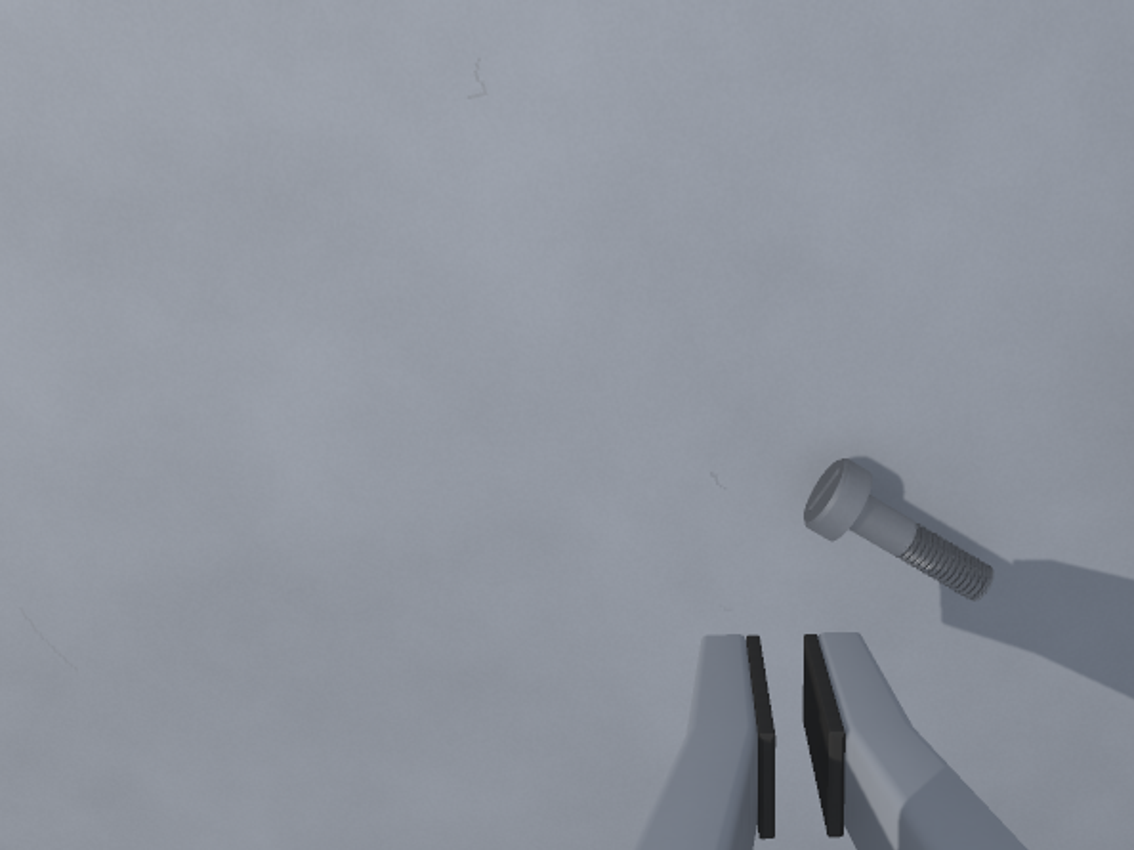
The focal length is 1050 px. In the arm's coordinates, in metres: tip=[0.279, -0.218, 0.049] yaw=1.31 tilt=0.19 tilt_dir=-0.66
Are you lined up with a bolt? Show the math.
Bolt: at (890, 530)
Where the gripper would land: (777, 473)
Offset right in the picture ~ 0.021 m
Offset up in the picture ~ -0.006 m
Picture right, in the arm's axes = (cos(yaw), sin(yaw)) = (cos(1.31), sin(1.31)) = (0.258, 0.966)
Picture up, in the arm's axes = (-sin(yaw), cos(yaw)) = (-0.966, 0.258)
Move = offset right * picture right + offset up * picture up = 0.021 * (0.258, 0.966) + (-0.006) * (-0.966, 0.258) = (0.011, 0.019) m
New position = tip + move = (0.279, -0.218) + (0.011, 0.019) = (0.290, -0.199) m
Length of the move = sqrt(0.011**2 + 0.019**2) = 0.022 m
Lined up (within 0.02 m)? 0.022 >= 0.02, so no
